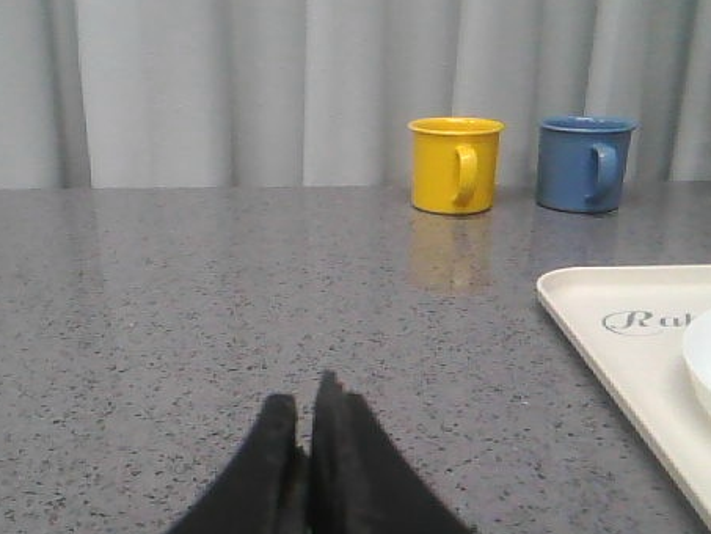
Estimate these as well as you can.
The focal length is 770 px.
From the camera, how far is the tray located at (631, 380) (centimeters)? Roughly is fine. 35
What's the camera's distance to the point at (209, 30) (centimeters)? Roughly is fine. 66
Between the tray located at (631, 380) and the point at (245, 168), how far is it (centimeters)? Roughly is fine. 46
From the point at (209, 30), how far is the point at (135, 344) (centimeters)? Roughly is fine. 37
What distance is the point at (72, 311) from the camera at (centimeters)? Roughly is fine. 43
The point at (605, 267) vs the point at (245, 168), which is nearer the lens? point at (605, 267)
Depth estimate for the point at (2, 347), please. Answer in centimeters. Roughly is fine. 38
